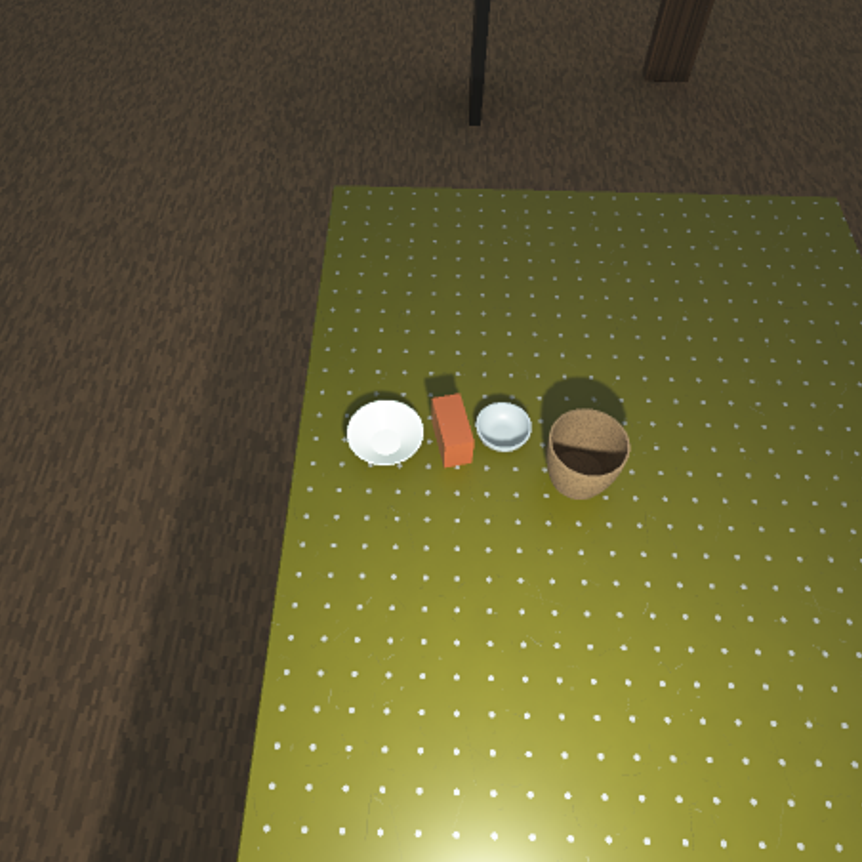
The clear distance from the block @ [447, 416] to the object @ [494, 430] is 15 millimetres.
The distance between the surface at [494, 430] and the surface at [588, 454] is 140 millimetres.
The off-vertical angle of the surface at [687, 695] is 90°.
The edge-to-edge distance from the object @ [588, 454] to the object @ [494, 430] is 35 millimetres.
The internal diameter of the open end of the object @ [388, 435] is 107 millimetres.
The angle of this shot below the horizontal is 58°.
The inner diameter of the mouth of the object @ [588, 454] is 101 millimetres.
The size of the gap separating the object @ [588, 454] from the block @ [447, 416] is 99 millimetres.
